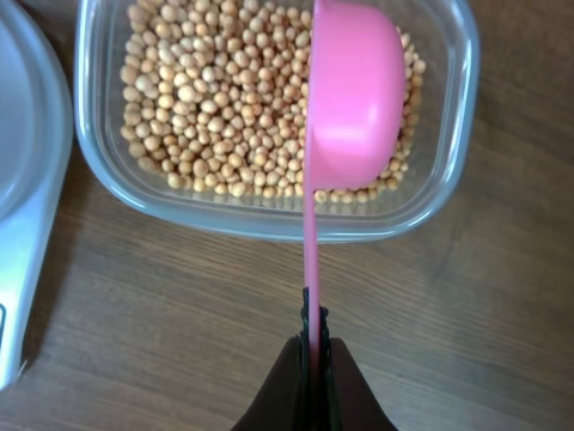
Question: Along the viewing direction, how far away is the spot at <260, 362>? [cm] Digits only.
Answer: 25.0

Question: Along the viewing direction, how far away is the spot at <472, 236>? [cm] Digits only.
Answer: 24.0

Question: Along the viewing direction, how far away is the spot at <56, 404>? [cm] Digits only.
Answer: 25.2

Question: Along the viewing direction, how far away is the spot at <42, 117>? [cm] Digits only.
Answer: 20.0

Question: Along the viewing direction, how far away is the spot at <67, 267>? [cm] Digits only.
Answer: 23.9

